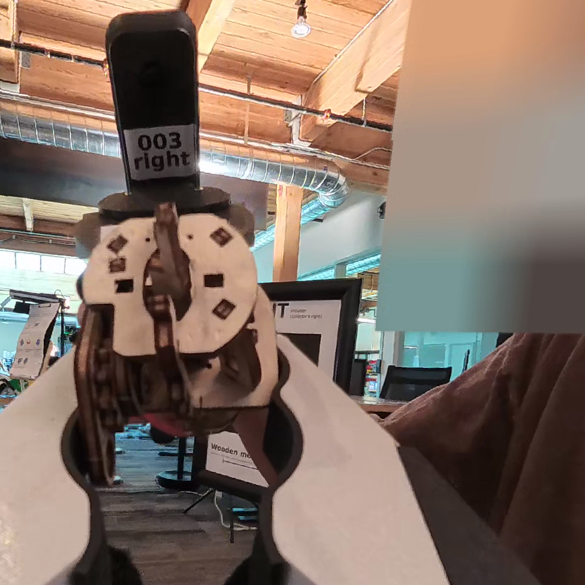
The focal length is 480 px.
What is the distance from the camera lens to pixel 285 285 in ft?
2.253

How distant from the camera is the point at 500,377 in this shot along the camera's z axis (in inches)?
16.02

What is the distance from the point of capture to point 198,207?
25.7cm

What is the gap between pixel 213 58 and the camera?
4.202 m

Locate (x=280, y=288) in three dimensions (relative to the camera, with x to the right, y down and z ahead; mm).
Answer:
(-23, 2, 689)

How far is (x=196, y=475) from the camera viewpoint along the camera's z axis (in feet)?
2.312

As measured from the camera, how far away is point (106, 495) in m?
3.134

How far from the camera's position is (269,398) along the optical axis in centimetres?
10.8

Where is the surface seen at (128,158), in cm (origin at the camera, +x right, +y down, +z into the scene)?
(-9.6, -7.4, 28.4)

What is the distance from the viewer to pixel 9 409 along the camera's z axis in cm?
8.9

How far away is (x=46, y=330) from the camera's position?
239.8cm
